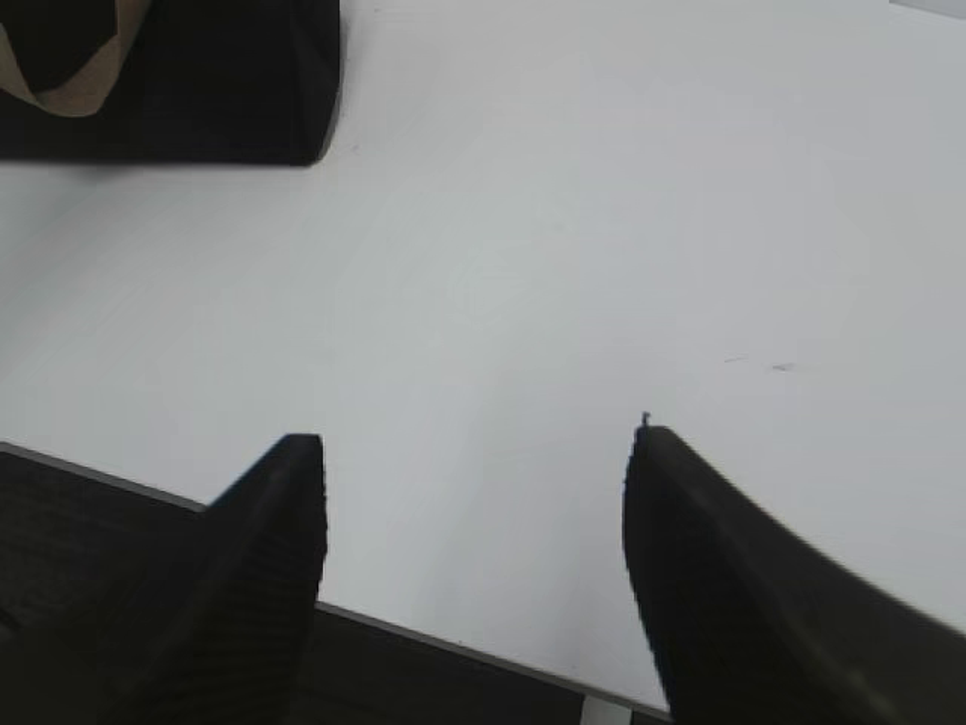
lateral correction for the tan strap at <82, 97>: Left: 199 millimetres
jaw alignment to the black bag at <206, 79>: Left: 141 millimetres and up: 32 millimetres
up-down alignment to the tan strap at <82, 97>, tool frame: Up: 25 millimetres
